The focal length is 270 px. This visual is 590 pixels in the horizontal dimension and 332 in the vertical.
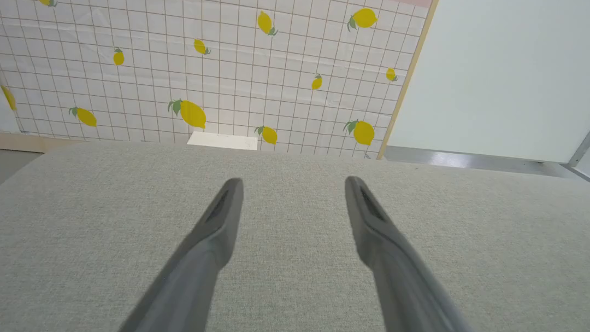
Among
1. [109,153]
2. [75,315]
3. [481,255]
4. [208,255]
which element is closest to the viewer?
[208,255]

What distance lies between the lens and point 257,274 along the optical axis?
22.3 cm

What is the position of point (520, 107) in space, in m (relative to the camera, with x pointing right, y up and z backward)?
(1.003, 0.260, -1.199)

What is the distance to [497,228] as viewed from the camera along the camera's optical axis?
1.088 ft

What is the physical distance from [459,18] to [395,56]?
1.168 feet

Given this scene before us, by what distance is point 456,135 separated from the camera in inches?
48.78

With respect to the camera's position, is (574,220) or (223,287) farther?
(574,220)

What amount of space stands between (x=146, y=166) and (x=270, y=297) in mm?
249

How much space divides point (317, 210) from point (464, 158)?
50.61 inches

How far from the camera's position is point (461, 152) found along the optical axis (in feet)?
4.245

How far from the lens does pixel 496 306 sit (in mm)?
233

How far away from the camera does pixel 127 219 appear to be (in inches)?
10.15

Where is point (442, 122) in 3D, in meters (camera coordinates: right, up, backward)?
(0.644, 0.192, -1.192)

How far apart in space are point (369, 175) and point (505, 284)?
19.8 cm

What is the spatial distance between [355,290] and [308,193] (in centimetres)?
13.4

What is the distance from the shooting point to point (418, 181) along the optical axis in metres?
0.408

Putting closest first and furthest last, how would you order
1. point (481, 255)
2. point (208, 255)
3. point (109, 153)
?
point (208, 255)
point (481, 255)
point (109, 153)

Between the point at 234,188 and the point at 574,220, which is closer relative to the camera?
the point at 234,188

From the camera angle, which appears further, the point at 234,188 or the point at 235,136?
the point at 235,136

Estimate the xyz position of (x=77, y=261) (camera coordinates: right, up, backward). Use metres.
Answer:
(-0.182, -0.080, -0.209)

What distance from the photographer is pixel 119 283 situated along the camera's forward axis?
20.0 cm

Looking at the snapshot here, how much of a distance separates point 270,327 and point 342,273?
7.9 centimetres

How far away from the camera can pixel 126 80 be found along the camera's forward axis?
0.793 meters
